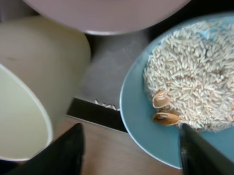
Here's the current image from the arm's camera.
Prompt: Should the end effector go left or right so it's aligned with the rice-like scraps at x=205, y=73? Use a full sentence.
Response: The side of the gripper that the rice-like scraps at x=205, y=73 is on is the right.

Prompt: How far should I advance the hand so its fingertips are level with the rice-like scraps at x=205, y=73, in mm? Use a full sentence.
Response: Ignoring sideways offset, the rice-like scraps at x=205, y=73 is ahead of the fingertips along the tool axis by 64 mm.

